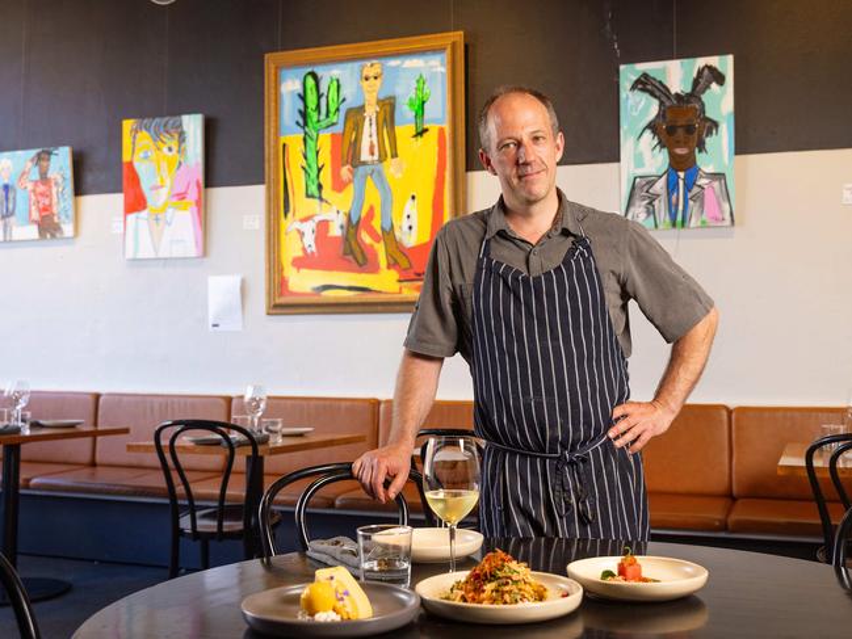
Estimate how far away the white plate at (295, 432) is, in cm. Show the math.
Edge pixels: (280, 432), (313, 432)
True span ~ 14.9 cm
Apparent span = 313 - 280 = 33 px
Focal length ~ 1020 px
Depth = focal length * true span / apparent span = 1020 * 14.9 / 33 = 460.5 cm
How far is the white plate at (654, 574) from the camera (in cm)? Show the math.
Edge pixels: (569, 577), (708, 577)
True span ~ 18.7 cm
Apparent span = 708 - 569 = 139 px
Depth = focal length * true span / apparent span = 1020 * 18.7 / 139 = 137.2 cm
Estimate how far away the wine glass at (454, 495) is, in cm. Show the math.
Edge pixels: (450, 435), (450, 571)
True span ~ 18.0 cm
Apparent span = 571 - 435 = 136 px
Depth = focal length * true span / apparent span = 1020 * 18.0 / 136 = 135.0 cm
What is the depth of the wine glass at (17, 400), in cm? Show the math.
Edge pixels: (17, 379), (12, 424)
True span ~ 21.7 cm
Apparent span = sqrt((17 - 12)**2 + (424 - 379)**2) = 45 px
Depth = focal length * true span / apparent span = 1020 * 21.7 / 45 = 491.9 cm
